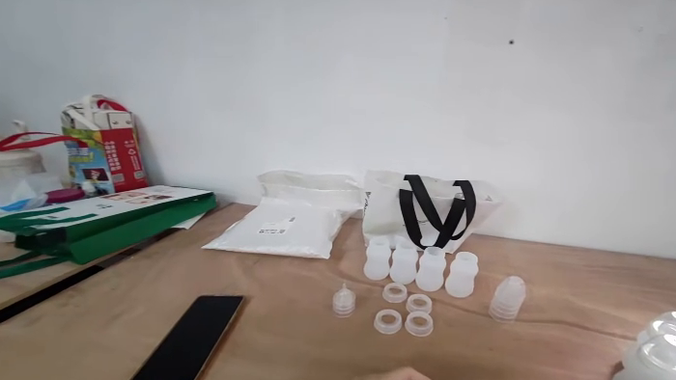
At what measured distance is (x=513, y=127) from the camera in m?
0.609

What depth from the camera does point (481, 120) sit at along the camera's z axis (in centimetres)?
62.8

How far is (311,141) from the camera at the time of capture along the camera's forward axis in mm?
782

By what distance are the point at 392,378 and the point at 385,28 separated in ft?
2.469

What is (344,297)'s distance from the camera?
53.0 cm

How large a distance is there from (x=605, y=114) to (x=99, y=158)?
122.4 centimetres

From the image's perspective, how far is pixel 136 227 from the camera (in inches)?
31.60

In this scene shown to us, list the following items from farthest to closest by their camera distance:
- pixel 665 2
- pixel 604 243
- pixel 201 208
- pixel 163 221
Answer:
pixel 201 208, pixel 163 221, pixel 604 243, pixel 665 2

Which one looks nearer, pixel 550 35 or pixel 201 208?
pixel 550 35

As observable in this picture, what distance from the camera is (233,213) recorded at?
90.5 centimetres

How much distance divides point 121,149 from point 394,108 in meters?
0.761

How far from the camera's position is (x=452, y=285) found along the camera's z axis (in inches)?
21.62

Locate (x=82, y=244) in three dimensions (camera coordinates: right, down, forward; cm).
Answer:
(-48.3, 13.6, 70.4)

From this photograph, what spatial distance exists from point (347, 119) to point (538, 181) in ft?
1.598

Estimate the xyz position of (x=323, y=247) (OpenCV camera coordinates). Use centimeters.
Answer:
(-2.5, 15.7, 67.2)

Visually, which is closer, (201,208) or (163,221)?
(163,221)

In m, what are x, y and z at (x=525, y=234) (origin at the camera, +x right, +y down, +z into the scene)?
(0.469, 0.149, 0.715)

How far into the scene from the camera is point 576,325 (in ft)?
1.576

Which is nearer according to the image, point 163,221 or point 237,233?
point 237,233

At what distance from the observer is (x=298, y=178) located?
0.861 m

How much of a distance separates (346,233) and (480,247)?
1.084 feet

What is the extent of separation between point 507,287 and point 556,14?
0.662 m

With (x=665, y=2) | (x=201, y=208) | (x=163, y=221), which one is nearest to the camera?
(x=665, y=2)
